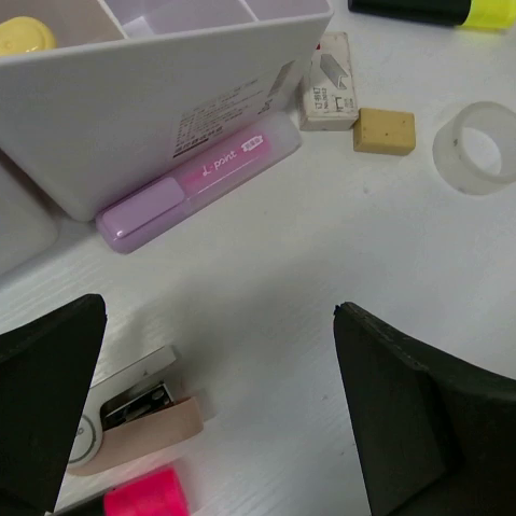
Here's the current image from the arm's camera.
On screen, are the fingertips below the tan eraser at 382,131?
yes
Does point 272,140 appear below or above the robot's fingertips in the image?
above
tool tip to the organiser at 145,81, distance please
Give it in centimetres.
8.0
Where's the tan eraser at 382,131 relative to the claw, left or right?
right
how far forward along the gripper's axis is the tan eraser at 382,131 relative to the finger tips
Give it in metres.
0.125
